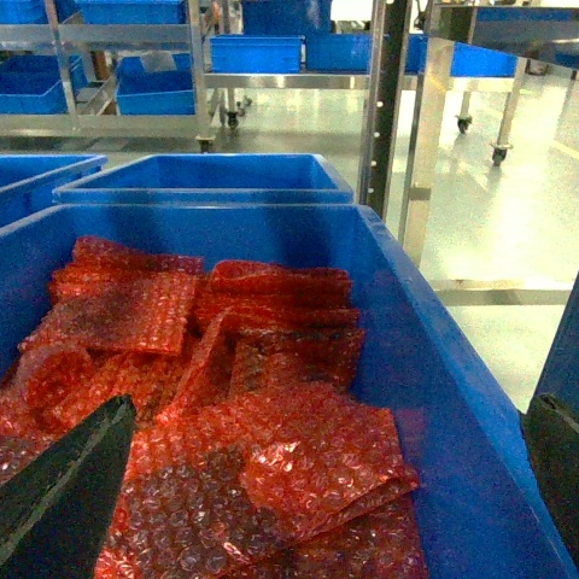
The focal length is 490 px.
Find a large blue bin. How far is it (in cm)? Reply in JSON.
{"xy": [157, 177], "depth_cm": 94.7}
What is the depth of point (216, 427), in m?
0.279
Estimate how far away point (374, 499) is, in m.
0.238
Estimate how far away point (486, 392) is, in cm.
19.2
